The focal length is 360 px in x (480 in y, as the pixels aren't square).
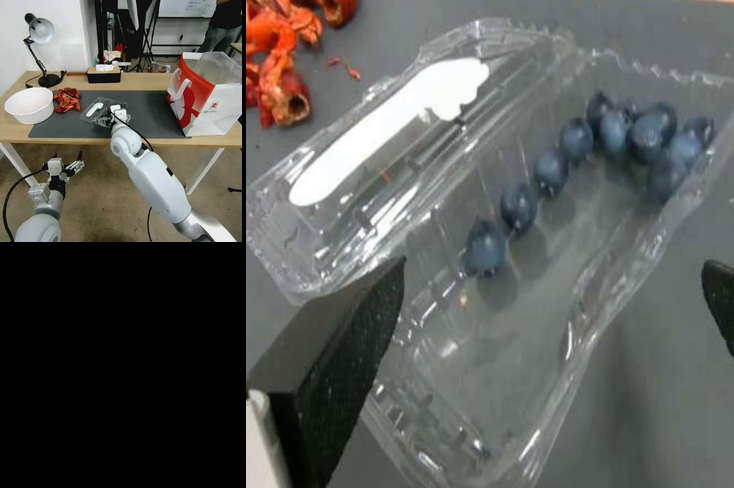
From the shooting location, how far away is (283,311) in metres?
0.186

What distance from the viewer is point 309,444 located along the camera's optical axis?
0.243 feet

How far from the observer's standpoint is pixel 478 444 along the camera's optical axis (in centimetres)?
14.3

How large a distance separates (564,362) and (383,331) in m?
0.084

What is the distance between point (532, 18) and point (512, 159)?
0.545 ft

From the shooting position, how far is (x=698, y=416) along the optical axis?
14.0cm

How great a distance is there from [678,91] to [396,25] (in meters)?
0.253

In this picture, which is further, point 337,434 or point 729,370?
point 729,370

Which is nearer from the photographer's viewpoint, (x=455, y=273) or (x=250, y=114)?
(x=455, y=273)

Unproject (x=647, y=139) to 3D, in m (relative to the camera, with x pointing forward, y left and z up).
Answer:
(0.191, -0.087, 0.043)

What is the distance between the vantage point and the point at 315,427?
0.249 feet

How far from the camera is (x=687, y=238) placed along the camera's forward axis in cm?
18.7

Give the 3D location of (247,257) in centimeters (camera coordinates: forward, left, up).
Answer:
(20.7, 13.1, -0.6)

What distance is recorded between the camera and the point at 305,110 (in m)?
0.259

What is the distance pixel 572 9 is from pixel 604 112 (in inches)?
6.63

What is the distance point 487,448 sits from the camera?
0.142 meters

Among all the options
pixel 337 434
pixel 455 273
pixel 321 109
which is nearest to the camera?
pixel 337 434

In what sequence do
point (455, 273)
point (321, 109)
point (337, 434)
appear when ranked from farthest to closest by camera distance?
point (321, 109) > point (455, 273) > point (337, 434)

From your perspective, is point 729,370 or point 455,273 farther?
point 455,273

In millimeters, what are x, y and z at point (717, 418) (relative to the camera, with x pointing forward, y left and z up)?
(138, -94, -54)

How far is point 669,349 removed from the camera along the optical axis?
6.13 inches

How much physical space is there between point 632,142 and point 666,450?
12.3 cm

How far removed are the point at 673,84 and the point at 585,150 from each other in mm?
112
